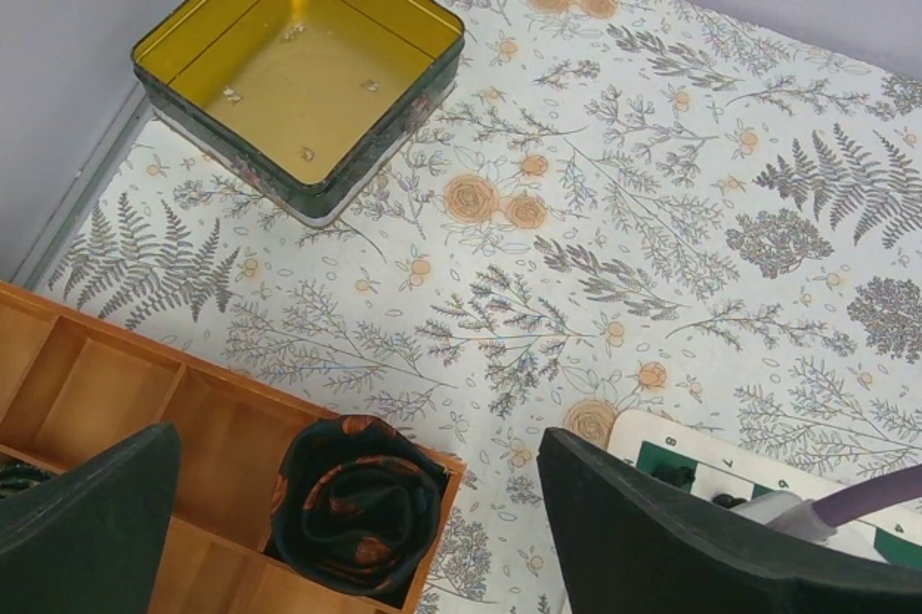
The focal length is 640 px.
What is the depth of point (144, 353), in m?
0.395
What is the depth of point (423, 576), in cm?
33.7
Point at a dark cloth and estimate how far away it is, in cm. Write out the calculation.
Position in the image: (356, 495)
Edge pixels: (317, 582), (394, 429)
Span in the image = sqrt((394 - 317)**2 + (582 - 429)**2) = 171 px
Real span ~ 8.6 cm
Distance = focal length * real span / span in the image = 640 * 8.6 / 171 = 32.2 cm
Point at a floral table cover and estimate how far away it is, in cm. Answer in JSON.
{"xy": [670, 232], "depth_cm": 45.1}
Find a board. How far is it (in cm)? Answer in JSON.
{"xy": [918, 542], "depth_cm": 39.0}
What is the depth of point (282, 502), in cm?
32.3
